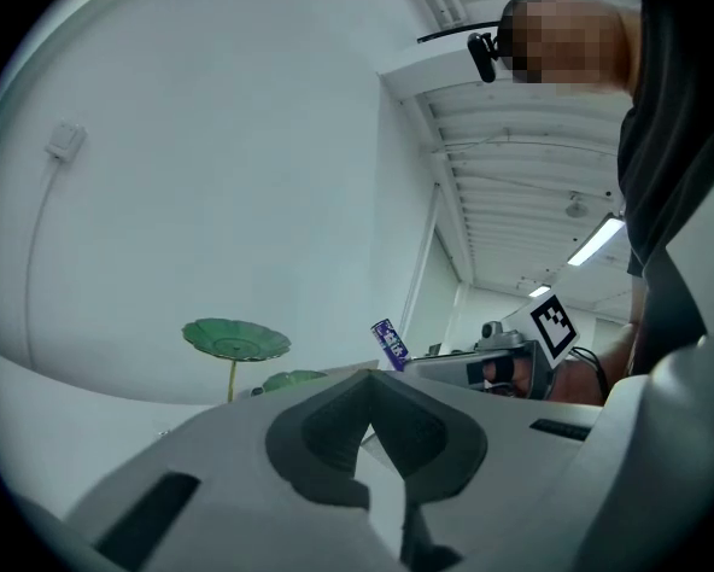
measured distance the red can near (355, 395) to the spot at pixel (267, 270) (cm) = No red can visible
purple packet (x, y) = (391, 342)
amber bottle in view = NO
